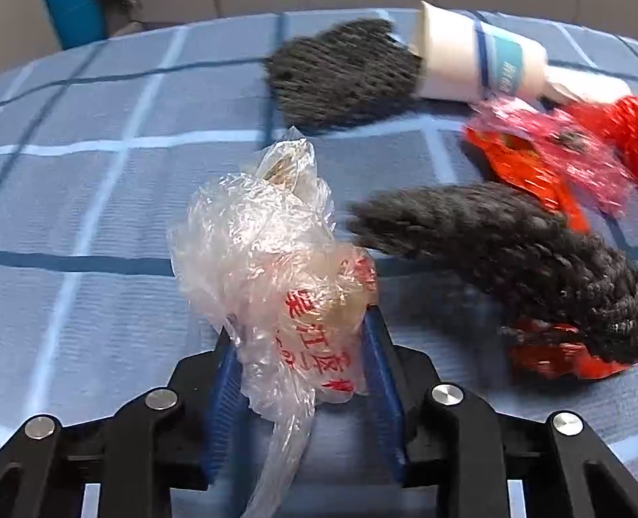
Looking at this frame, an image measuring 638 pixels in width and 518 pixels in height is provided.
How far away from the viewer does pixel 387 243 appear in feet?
0.439

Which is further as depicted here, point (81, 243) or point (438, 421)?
point (81, 243)

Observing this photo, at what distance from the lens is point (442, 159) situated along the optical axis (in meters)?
0.237

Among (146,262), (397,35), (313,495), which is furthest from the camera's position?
(397,35)

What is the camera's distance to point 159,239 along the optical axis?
21.6 cm

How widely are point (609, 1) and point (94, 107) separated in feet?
4.135

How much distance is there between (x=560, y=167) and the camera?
8.17 inches

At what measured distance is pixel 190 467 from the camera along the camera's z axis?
2.61 inches

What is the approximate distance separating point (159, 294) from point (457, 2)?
1227mm

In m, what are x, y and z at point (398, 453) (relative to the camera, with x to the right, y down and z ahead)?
(0.015, 0.037, 0.072)

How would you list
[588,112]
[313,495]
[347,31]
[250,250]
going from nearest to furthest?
[250,250] → [313,495] → [588,112] → [347,31]

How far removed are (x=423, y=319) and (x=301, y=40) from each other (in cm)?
22.9

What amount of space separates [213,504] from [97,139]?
26.4 centimetres

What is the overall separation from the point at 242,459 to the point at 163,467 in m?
0.092

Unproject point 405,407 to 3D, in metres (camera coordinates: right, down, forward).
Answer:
(0.017, 0.030, 0.078)

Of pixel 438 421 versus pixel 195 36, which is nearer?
pixel 438 421

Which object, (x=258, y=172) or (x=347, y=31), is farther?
(x=347, y=31)

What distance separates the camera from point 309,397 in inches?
4.91

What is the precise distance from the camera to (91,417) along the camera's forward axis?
15.7 centimetres

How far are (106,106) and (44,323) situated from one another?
20.5 cm

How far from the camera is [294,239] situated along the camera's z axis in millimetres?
120

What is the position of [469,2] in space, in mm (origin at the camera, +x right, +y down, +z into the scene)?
(459, -744, 988)

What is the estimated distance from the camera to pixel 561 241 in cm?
11.2
